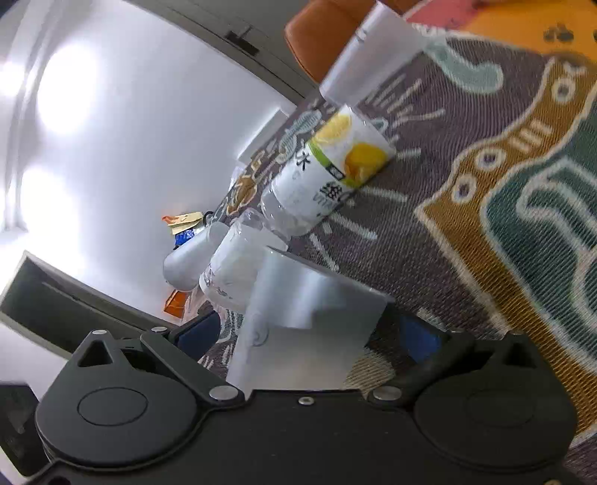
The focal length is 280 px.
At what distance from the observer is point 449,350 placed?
0.241 ft

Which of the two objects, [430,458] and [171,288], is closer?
[430,458]

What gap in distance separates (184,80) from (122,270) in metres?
1.85

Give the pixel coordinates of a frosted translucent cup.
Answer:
(310, 321)

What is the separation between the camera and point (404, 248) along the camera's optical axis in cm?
18.4

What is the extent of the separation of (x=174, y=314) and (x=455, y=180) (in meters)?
2.95

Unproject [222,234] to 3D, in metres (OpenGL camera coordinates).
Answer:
(-0.132, 0.020, -0.424)

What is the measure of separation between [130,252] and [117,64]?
161.5 centimetres

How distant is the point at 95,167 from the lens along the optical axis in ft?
5.24

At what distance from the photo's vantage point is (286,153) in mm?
453

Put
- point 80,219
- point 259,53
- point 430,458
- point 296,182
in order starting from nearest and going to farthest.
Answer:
point 430,458, point 296,182, point 259,53, point 80,219

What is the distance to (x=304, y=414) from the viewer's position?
51 mm

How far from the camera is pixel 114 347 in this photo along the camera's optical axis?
6.8 centimetres

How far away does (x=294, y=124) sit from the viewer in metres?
0.48

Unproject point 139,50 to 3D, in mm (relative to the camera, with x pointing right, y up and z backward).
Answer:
(-1040, 1228, -1174)

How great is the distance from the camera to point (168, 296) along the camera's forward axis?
8.491ft

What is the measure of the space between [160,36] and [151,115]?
0.55 meters

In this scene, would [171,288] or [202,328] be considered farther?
[171,288]
